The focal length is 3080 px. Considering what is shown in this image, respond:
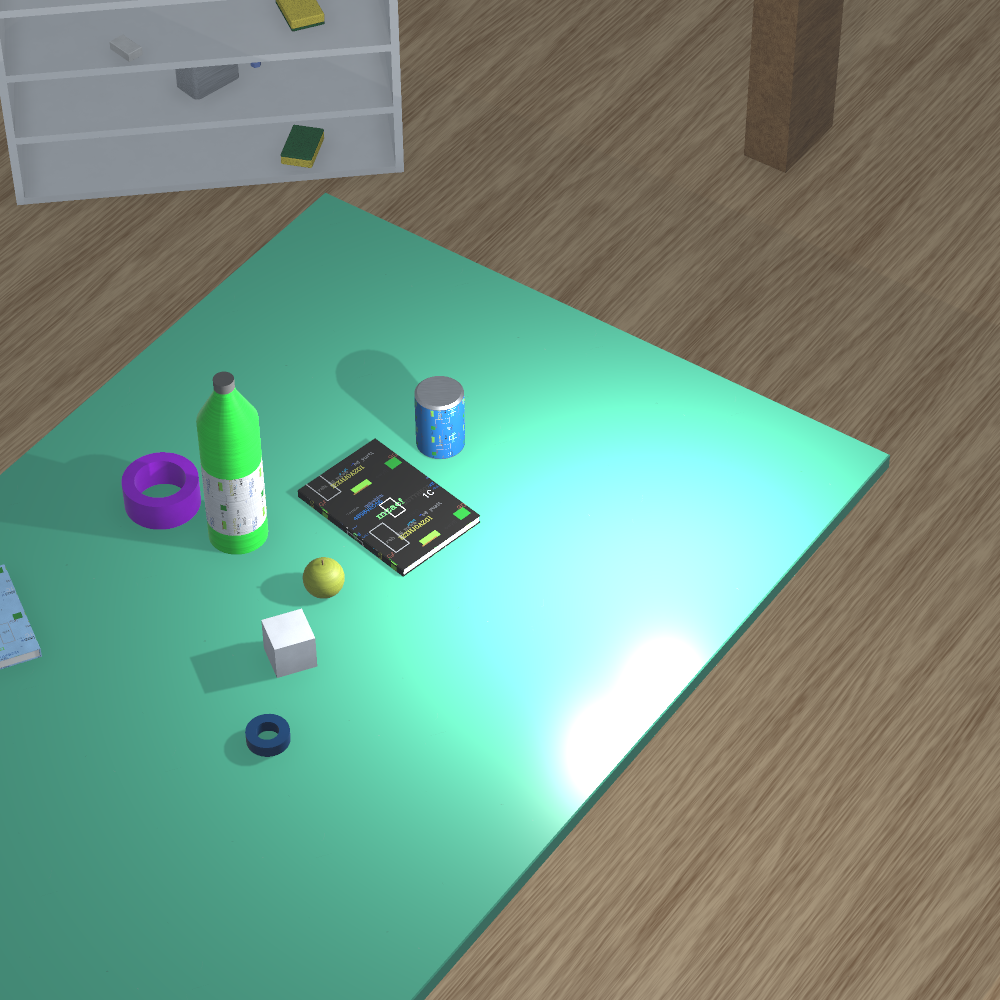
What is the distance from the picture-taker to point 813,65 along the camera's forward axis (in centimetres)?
617.4

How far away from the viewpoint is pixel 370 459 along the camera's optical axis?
15.126 ft

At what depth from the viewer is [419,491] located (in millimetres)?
4563

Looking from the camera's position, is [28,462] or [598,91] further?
[598,91]

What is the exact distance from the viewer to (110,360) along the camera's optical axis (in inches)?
232.85

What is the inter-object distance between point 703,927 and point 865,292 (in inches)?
62.13

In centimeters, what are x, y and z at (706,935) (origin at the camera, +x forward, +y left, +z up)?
(495.8, -33.2, -70.1)

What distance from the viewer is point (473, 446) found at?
15.252 feet

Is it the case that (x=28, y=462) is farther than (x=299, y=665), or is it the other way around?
(x=28, y=462)

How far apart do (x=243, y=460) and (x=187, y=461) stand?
0.221 m

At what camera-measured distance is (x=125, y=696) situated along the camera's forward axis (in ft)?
14.127

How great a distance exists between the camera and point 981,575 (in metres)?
5.506

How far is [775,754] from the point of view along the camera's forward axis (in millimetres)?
5220

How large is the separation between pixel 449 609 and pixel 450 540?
0.437 feet

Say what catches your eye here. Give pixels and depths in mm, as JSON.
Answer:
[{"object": "cube", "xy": [289, 643], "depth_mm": 4293}, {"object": "can", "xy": [439, 417], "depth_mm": 4562}]

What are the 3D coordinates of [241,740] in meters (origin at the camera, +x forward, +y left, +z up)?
(4.249, 0.356, -0.332)

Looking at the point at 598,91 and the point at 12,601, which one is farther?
the point at 598,91

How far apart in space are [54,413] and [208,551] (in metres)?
1.397
